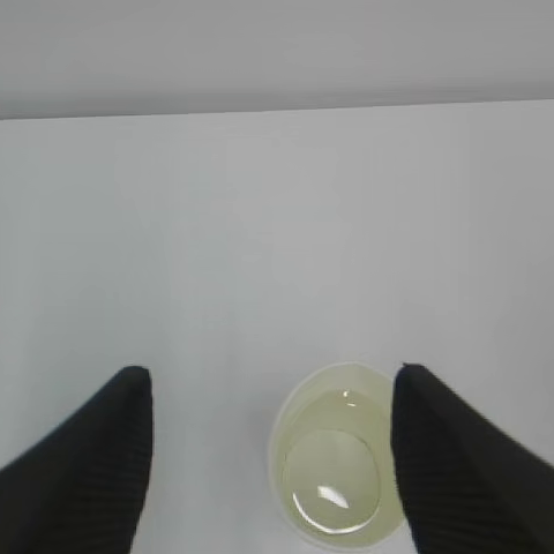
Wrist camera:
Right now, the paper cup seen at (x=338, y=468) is 222 millimeters from the gripper tips.
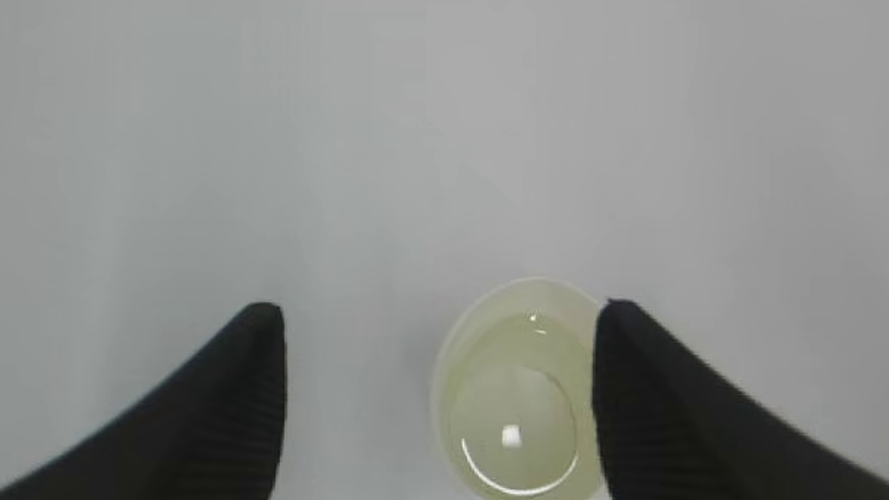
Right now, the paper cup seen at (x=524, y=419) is 211 millimeters from the gripper tips.
